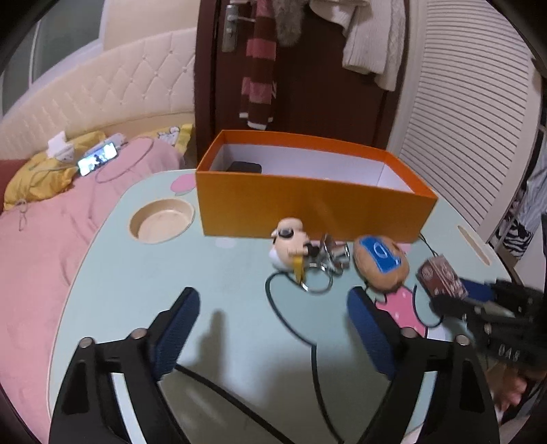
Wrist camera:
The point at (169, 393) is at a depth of 8.9 cm.
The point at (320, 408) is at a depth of 9.2 cm.
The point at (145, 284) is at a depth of 14.8 cm.
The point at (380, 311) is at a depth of 8.2 cm.
